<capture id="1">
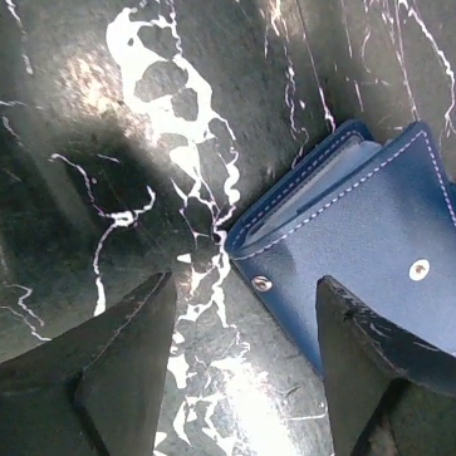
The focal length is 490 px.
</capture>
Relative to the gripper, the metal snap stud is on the right.
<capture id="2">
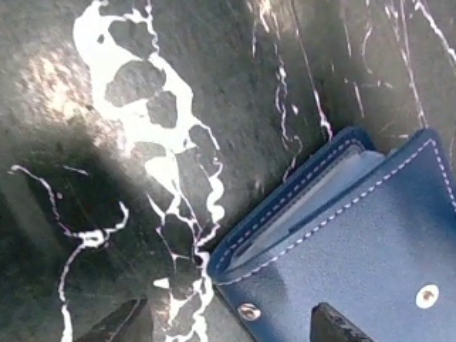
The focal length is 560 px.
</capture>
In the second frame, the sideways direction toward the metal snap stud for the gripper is right.
